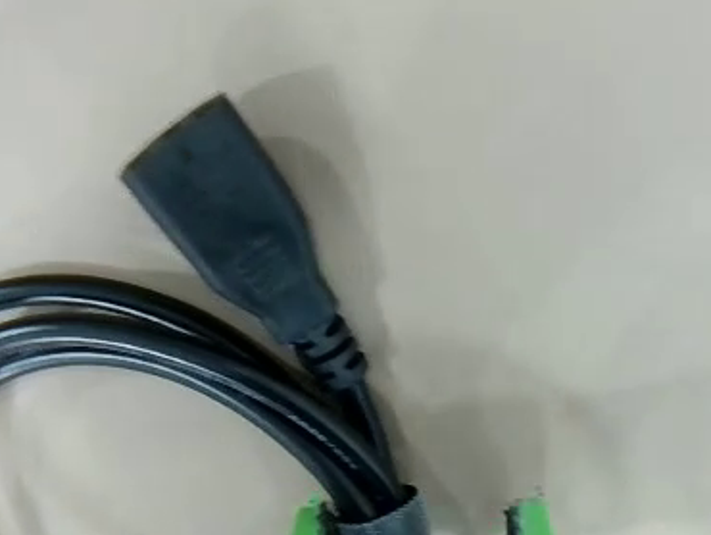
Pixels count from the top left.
Input: The chunky black plug: how wide?
Output: 2.1 cm
Input: How far away does the chunky black plug sit from the point where this was shot?
[a] 11.1 cm
[b] 7.6 cm
Output: [a] 11.1 cm
